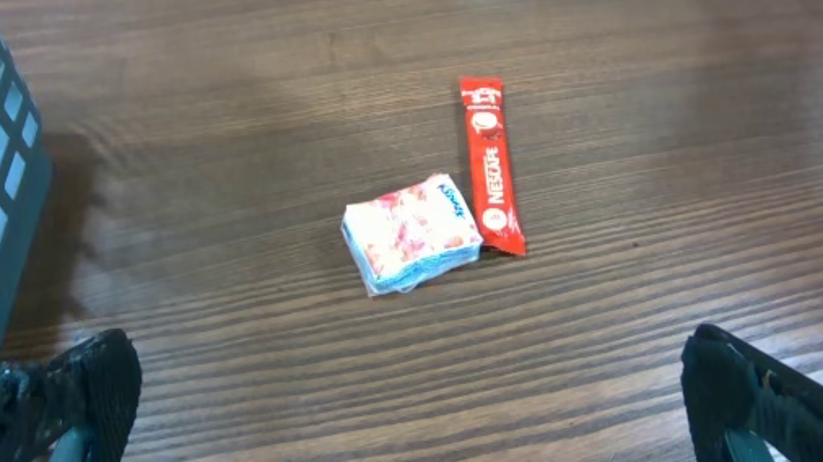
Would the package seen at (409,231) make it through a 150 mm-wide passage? yes
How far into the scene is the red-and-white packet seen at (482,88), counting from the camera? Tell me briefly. Close to 407 mm.
